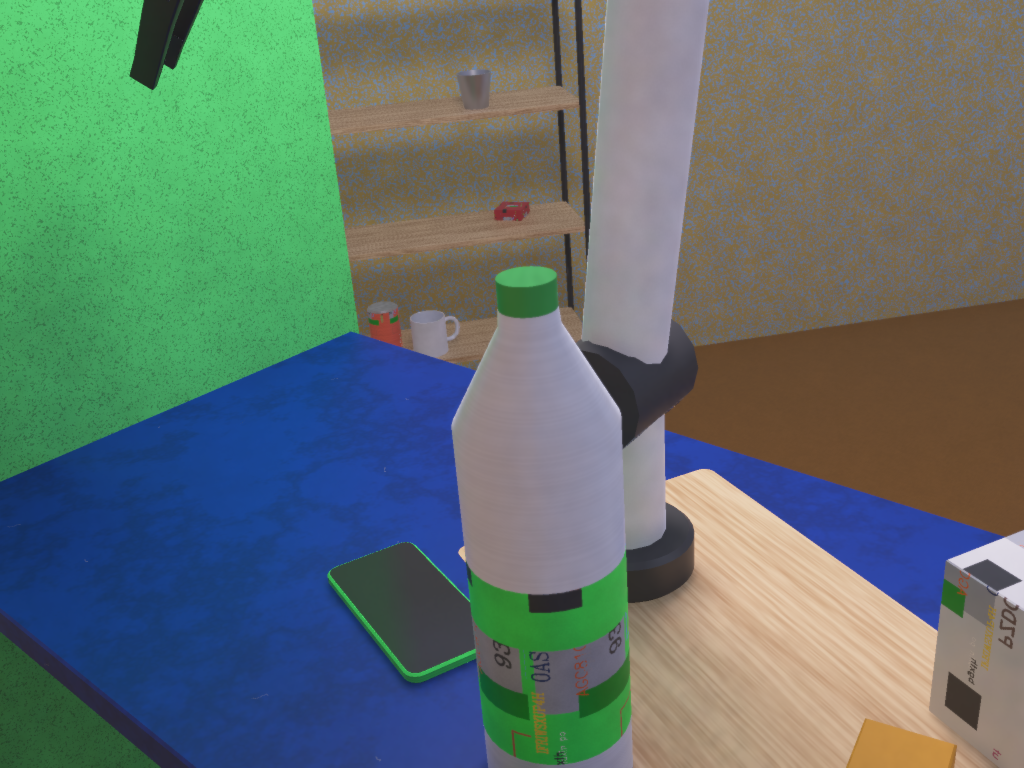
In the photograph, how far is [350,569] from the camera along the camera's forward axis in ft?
2.788

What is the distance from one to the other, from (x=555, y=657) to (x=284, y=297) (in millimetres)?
764

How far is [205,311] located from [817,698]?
2.487ft

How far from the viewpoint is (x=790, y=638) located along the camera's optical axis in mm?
749

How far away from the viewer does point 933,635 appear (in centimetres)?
74.1

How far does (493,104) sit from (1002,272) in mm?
1842

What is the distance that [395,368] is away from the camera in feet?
3.993

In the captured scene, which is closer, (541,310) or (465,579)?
(541,310)

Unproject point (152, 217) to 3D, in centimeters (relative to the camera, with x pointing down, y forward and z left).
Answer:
(-16.7, 109.5, 36.1)

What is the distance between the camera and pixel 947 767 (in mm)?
573

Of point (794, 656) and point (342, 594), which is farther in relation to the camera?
point (342, 594)

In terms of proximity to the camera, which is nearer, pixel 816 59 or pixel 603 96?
pixel 603 96

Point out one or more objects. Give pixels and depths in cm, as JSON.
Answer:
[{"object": "bottle", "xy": [545, 540], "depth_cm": 54.3}]

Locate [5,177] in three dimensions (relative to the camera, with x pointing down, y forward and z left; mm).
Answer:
(-185, 978, 455)

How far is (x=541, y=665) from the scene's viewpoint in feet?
1.890

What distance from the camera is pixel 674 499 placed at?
0.923 meters

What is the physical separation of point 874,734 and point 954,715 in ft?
0.290

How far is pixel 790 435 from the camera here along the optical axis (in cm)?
273.4
